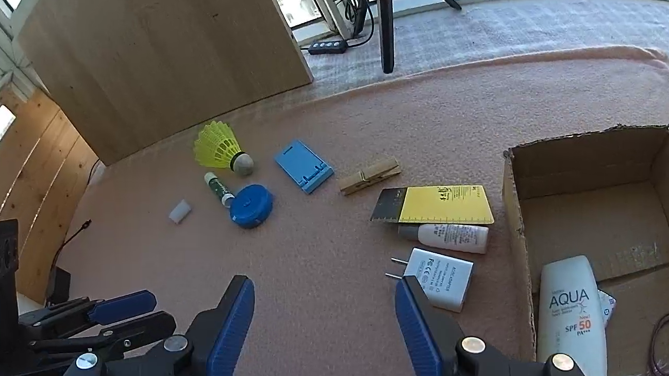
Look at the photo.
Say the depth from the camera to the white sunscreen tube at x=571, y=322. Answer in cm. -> Around 13.4cm.
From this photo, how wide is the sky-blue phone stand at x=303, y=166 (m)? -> Around 0.038m.
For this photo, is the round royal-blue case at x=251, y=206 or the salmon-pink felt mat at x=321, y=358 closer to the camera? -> The salmon-pink felt mat.
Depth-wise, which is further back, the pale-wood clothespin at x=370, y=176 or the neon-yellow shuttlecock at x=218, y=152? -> The neon-yellow shuttlecock.
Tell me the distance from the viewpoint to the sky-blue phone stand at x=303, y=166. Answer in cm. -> Around 34.0cm.
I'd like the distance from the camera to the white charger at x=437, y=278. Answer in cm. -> Around 20.5cm.
